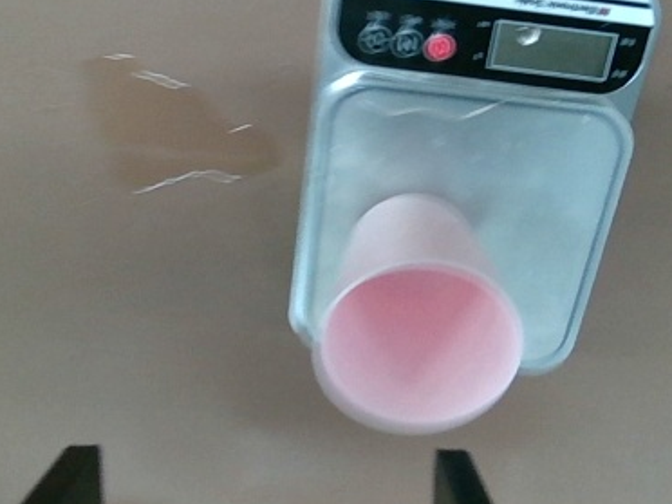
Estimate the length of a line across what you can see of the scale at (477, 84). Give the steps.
Actual size ≈ 14.6 cm
Opposite edges: (310, 142), (622, 181)
Size in the image = √((622 − 310)² + (181 − 142)²) = 314 px
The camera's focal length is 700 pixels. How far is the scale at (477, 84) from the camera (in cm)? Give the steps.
Depth = focal length × actual size / size in the image = 700 × 14.6 / 314 = 32.5 cm
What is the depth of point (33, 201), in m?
0.38
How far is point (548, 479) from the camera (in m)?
0.44
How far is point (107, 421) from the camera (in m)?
0.44
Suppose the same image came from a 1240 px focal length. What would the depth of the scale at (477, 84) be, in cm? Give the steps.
Depth = focal length × actual size / size in the image = 1240 × 14.6 / 314 = 57.7 cm
